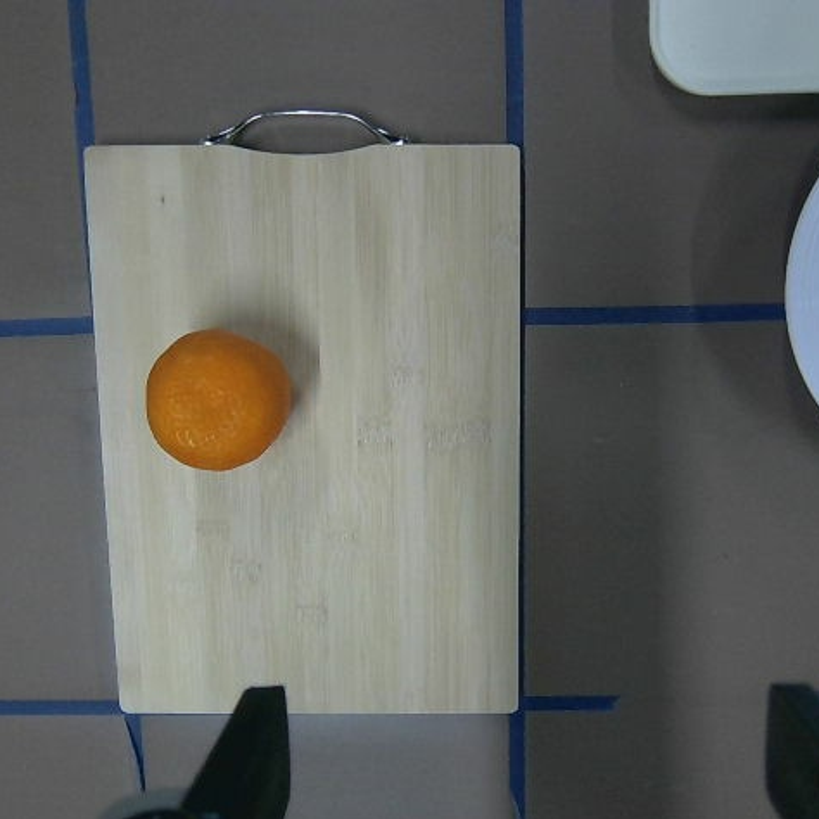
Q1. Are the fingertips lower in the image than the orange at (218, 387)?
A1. Yes.

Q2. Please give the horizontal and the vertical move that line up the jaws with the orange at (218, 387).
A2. The move is 13.2 centimetres left and 4.5 centimetres up.

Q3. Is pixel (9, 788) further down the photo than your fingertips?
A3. Yes.

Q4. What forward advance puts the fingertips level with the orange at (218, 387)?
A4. 23.9 centimetres from the fingertips.

